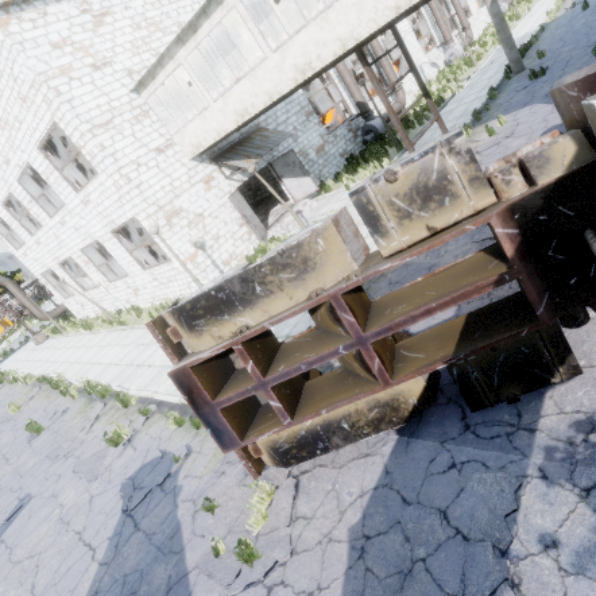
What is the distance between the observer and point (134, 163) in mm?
15268

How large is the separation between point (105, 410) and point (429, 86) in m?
24.2

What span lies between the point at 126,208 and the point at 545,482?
619 inches

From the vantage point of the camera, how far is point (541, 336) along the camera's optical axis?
4.73 meters

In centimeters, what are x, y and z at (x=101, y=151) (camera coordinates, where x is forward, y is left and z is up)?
(1463, 648, 495)

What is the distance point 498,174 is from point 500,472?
10.2 feet

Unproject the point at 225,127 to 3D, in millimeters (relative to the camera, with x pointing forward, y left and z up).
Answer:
(14198, 2378, 5750)

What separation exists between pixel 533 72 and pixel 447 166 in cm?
1482

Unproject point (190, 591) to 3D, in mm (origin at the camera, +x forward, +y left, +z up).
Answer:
(6096, 1328, -3701)

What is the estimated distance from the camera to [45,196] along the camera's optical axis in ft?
98.9

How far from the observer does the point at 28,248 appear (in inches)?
1045

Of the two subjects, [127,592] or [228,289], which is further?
[127,592]

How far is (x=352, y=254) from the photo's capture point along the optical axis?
17.4 ft

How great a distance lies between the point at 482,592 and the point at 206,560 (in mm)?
3742

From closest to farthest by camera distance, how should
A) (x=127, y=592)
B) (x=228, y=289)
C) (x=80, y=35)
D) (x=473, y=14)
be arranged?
(x=228, y=289), (x=127, y=592), (x=80, y=35), (x=473, y=14)

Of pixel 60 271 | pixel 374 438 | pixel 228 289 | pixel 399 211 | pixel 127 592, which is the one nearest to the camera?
pixel 399 211

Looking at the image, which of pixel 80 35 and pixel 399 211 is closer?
pixel 399 211

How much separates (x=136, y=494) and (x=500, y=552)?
22.4 feet

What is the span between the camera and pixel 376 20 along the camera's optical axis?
906 cm

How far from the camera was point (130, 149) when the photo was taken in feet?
49.9

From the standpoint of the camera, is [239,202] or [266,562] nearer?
[266,562]

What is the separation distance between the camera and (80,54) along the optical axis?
47.2ft

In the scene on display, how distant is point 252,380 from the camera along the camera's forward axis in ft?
19.3
